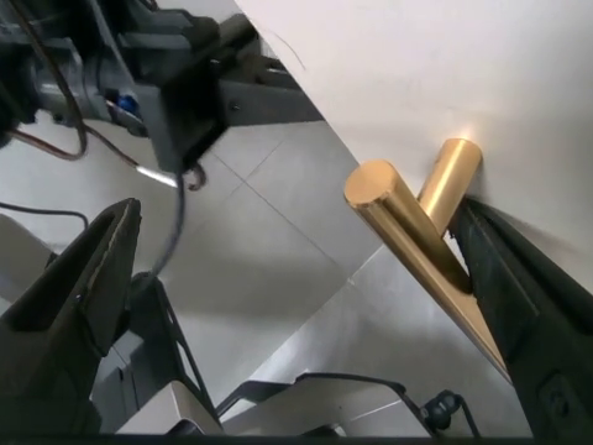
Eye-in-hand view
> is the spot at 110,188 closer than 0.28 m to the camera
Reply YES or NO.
NO
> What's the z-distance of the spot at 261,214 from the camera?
0.700 m
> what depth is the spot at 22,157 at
0.581 m
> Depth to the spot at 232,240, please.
0.708 m
